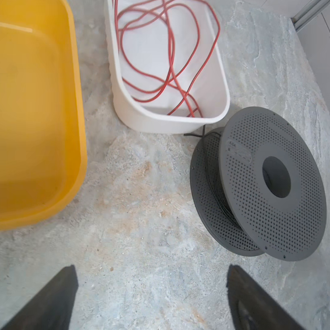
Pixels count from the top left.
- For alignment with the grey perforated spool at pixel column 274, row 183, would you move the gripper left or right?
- Right.
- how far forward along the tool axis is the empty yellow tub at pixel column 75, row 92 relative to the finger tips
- 141 mm.
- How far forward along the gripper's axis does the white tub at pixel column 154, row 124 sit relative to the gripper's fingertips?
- 178 mm.
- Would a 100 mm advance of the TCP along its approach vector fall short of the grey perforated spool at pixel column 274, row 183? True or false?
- True.
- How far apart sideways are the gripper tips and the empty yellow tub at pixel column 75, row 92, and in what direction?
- Left 70 mm.
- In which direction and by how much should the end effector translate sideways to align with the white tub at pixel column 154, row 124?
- Right 6 mm.
